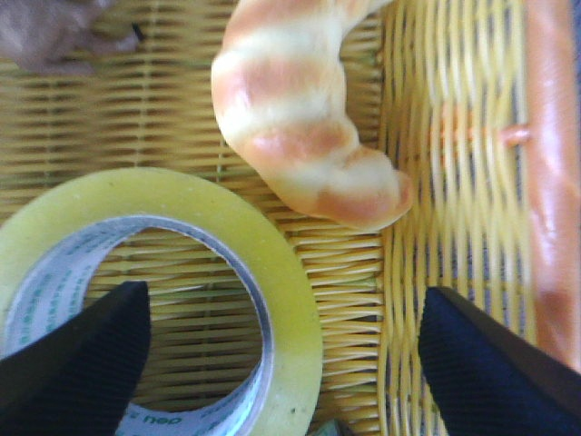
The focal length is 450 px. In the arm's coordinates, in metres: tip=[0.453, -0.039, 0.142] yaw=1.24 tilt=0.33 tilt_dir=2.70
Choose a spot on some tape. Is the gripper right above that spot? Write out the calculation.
Tape: pixel (55, 242)
Spot straight below the gripper: (295, 309)
Offset right in the picture ≈ -0.073 m
Offset up in the picture ≈ 0.022 m
Picture right, in the arm's axes = (cos(yaw), sin(yaw)) = (cos(1.24), sin(1.24)) = (0.325, 0.946)
Picture up, in the arm's axes = (-sin(yaw), cos(yaw)) = (-0.946, 0.325)
Move = offset right × picture right + offset up × picture up = -0.073 × (0.325, 0.946) + 0.022 × (-0.946, 0.325) = (-0.045, -0.062) m
Goal = tip + move = (0.453, -0.039) + (-0.045, -0.062) = (0.408, -0.101) m
Distance to move = √((-0.045)² + (-0.062)²) = 0.077 m
Lined up (within 0.02 m)? 0.077 ≥ 0.02, so no
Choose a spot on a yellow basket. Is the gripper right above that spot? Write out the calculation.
Yellow basket: pixel (437, 67)
Spot straight below the gripper: (295, 309)
Offset right in the picture ≈ 0.056 m
Offset up in the picture ≈ 0.082 m
Picture right, in the arm's axes = (cos(yaw), sin(yaw)) = (cos(1.24), sin(1.24)) = (0.325, 0.946)
Picture up, in the arm's axes = (-sin(yaw), cos(yaw)) = (-0.946, 0.325)
Move = offset right × picture right + offset up × picture up = 0.056 × (0.325, 0.946) + 0.082 × (-0.946, 0.325) = (-0.059, 0.080) m
Goal = tip + move = (0.453, -0.039) + (-0.059, 0.080) = (0.394, 0.041) m
Distance to move = √((-0.059)² + 0.080²) = 0.099 m
Lined up (within 0.02 m)? 0.099 ≥ 0.02, so no
